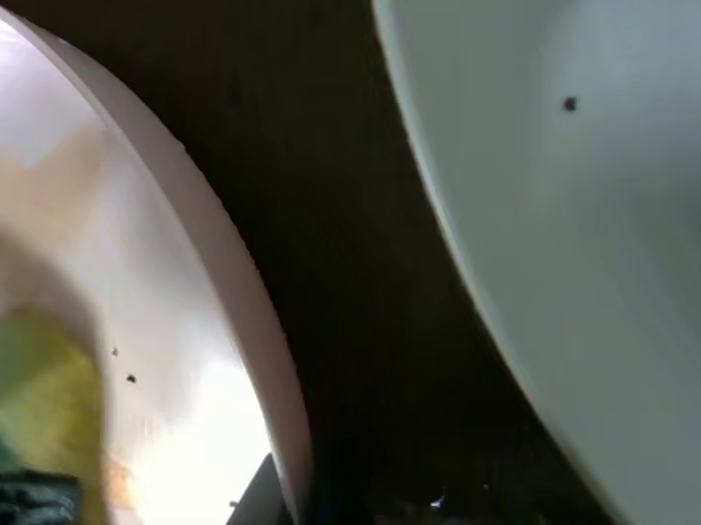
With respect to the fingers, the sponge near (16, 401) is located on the left.
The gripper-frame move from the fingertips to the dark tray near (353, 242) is 1cm right, 4cm up and 1cm forward.
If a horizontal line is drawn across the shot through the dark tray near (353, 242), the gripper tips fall below it.
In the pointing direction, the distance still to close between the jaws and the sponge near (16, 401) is 3cm.
